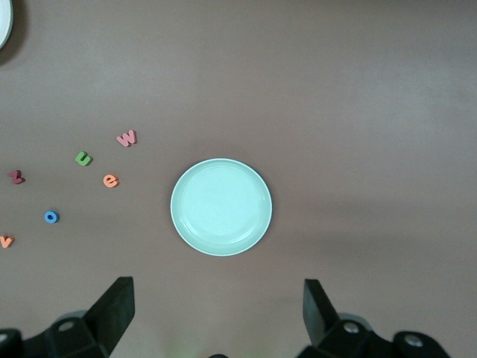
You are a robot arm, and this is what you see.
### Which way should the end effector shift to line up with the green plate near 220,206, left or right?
left

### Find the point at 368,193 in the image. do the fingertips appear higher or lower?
lower

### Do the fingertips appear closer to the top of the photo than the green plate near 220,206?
no

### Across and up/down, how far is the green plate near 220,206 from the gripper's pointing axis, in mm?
24 to the left; 42 down

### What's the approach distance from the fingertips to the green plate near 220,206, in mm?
416

